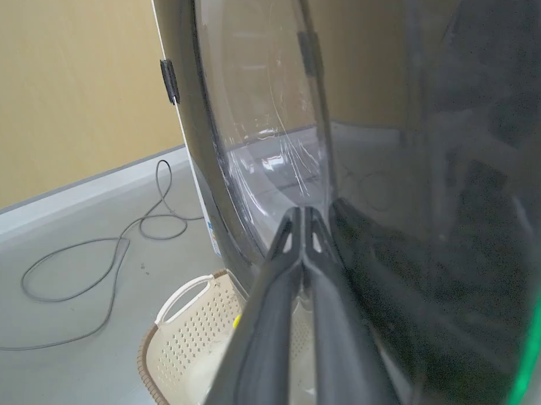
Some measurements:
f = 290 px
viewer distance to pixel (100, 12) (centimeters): 84.2
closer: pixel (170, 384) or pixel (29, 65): pixel (170, 384)
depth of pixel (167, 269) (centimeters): 77.7
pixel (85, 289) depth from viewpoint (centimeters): 74.9
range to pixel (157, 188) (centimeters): 109.8
